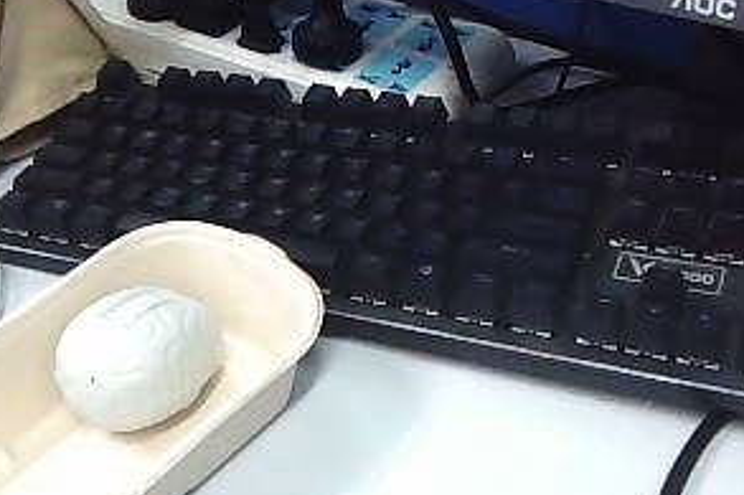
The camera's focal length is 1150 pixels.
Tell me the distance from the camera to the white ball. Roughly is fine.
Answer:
455 millimeters
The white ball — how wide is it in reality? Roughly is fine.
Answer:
69 millimeters
